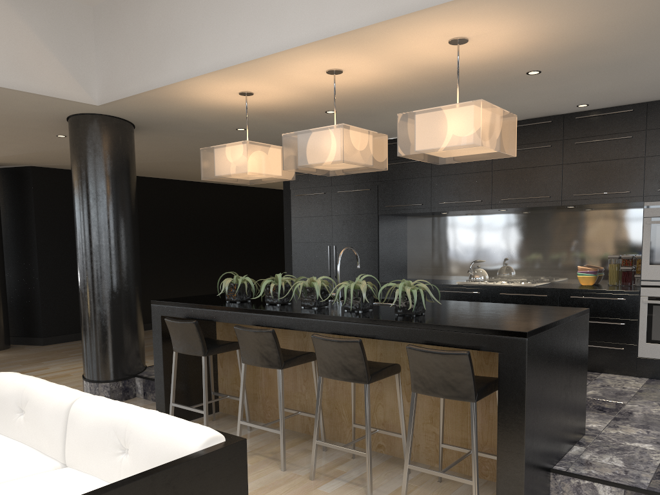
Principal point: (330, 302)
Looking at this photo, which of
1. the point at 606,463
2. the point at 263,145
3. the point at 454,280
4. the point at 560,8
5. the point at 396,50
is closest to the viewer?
the point at 560,8

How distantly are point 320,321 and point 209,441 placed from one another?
1.53 m

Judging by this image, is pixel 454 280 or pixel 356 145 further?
pixel 454 280

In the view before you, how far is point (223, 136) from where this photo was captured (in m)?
6.48

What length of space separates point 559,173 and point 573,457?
126 inches

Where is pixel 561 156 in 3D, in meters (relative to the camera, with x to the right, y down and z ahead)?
(2.27, -1.43, 5.57)

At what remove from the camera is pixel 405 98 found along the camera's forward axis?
4.87 meters

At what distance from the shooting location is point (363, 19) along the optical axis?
10.6ft

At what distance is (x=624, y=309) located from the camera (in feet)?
17.5

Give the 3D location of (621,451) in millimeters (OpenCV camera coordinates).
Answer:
(1782, 916, 3485)

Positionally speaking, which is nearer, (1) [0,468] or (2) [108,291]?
(1) [0,468]

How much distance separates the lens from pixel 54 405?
2807mm

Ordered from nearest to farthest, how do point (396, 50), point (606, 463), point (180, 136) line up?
1. point (606, 463)
2. point (396, 50)
3. point (180, 136)

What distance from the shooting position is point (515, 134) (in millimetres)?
3565

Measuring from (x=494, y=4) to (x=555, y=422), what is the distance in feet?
7.53

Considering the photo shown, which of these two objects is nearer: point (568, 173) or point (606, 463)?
point (606, 463)

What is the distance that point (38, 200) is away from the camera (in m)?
8.64

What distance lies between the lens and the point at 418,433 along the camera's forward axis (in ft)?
12.8

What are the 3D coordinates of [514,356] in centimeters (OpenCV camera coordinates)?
(92, 27, 285)

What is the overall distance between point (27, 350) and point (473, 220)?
6.60m

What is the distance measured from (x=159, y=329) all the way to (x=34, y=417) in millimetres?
1811

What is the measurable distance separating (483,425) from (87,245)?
12.9ft

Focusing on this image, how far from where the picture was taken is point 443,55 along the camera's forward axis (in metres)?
3.75
